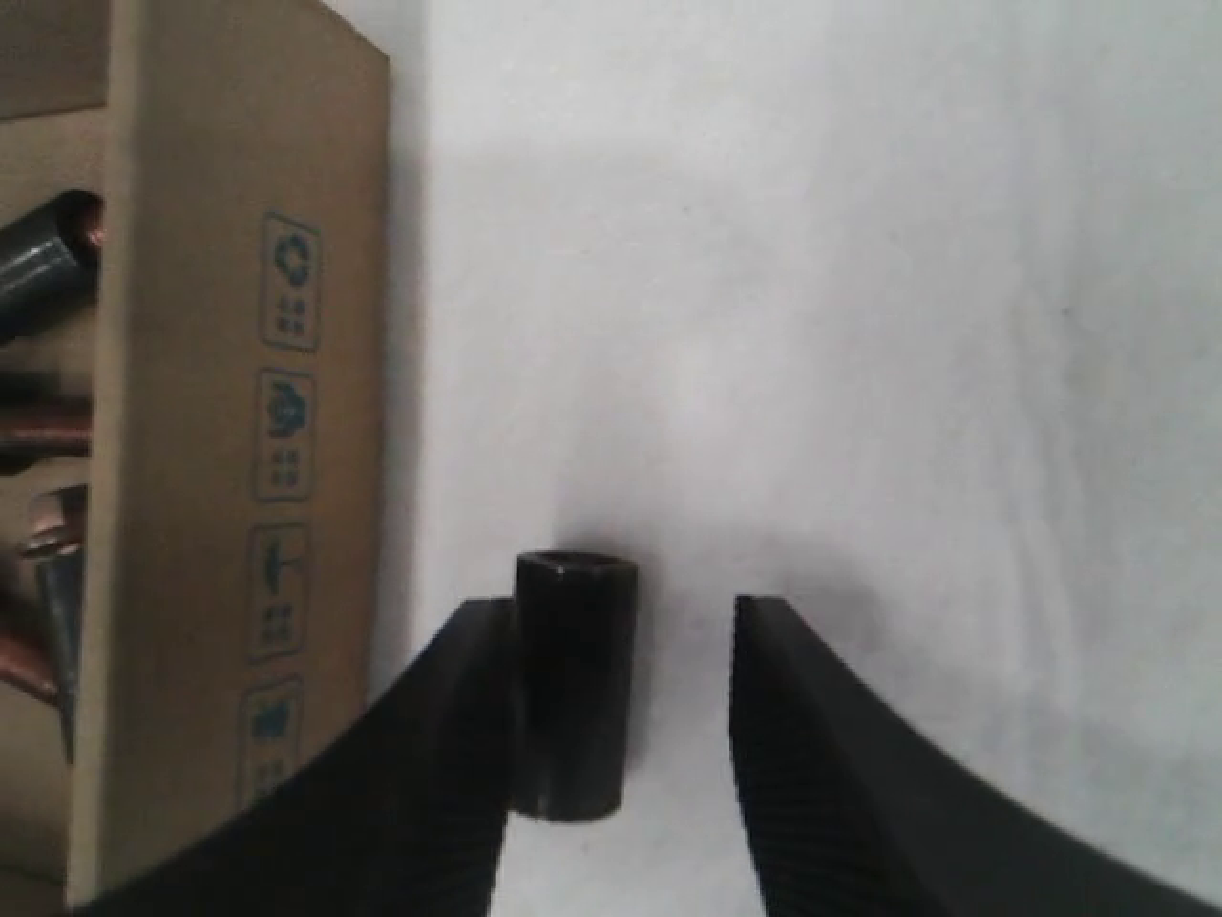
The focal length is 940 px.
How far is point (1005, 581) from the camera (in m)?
0.124
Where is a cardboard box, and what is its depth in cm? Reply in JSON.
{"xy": [191, 478], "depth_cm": 11.5}
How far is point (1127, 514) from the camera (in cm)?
11.9
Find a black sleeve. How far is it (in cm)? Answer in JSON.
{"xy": [573, 688], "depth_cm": 12.9}
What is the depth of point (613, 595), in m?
0.131
